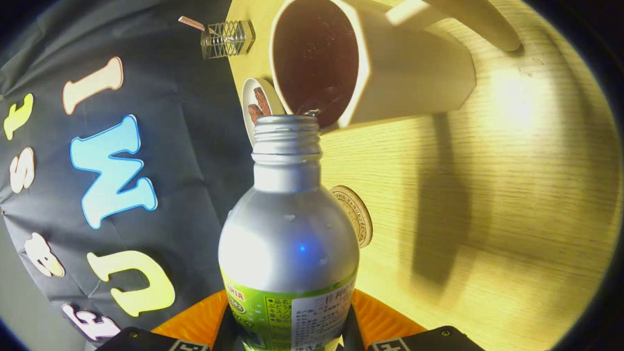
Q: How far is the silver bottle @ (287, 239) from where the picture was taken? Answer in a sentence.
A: The distance from the camera to the silver bottle @ (287, 239) comes out to 3.0 inches.
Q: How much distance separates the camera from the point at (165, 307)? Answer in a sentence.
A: The photo places the point at (165, 307) at a depth of 22.3 inches.
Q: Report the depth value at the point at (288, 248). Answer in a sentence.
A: Seen from the camera, the point at (288, 248) lies at a depth of 3.0 inches.
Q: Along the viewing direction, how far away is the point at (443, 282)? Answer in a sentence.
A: Relative to the camera, the point at (443, 282) sits at a depth of 8.9 inches.
